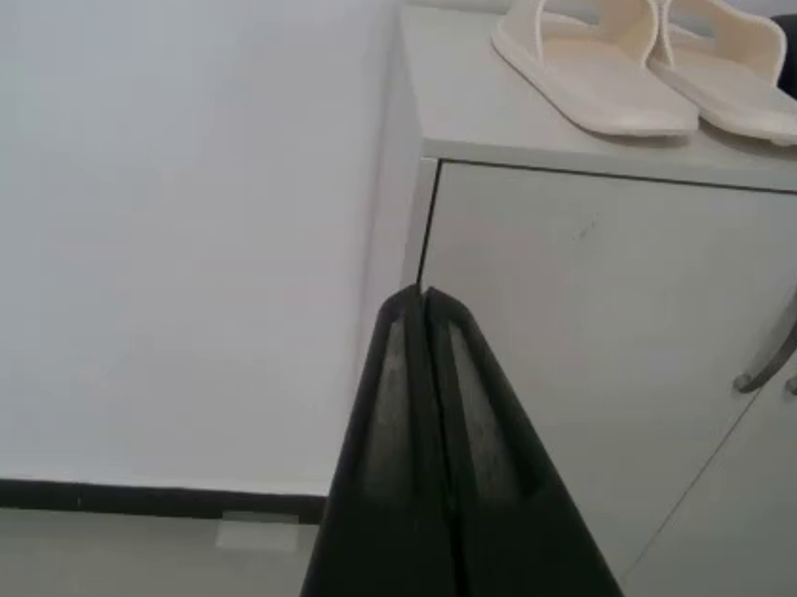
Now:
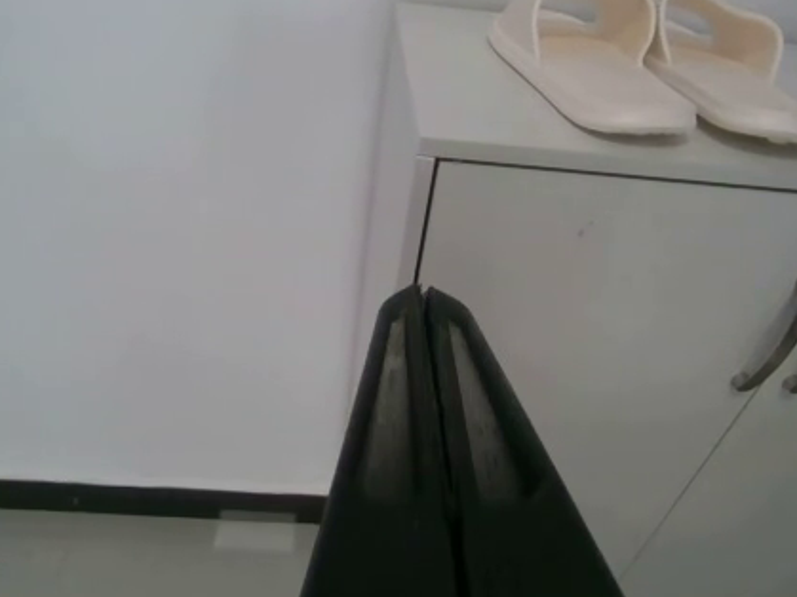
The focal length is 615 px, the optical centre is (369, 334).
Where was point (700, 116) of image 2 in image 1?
[703, 119]
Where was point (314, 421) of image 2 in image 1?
[317, 422]
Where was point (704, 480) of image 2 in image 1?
[707, 482]
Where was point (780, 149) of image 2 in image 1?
[783, 151]
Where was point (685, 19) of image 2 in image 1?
[688, 22]
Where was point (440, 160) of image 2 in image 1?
[443, 161]
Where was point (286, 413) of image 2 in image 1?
[289, 414]
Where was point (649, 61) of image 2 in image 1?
[652, 63]
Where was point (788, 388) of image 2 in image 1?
[790, 390]
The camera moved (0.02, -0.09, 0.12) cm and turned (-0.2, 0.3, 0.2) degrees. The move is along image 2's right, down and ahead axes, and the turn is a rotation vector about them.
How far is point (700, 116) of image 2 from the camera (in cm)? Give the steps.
Same point in image 1: (703, 119)
Lens distortion: small
Corrected for the turn = (703, 119) rotated by (0.2, -0.3, -0.2) degrees = (698, 116)
Shift in x = 698 - 700 = -2 px, too small to triangulate
Depth ≈ 24.2 cm
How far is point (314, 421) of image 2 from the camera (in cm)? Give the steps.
Same point in image 1: (317, 422)
Lens distortion: small
Corrected for the turn = (317, 422) rotated by (0.2, -0.3, -0.2) degrees = (314, 420)
Shift in y = 420 - 421 = -1 px, too small to triangulate
Depth ≈ 57.7 cm
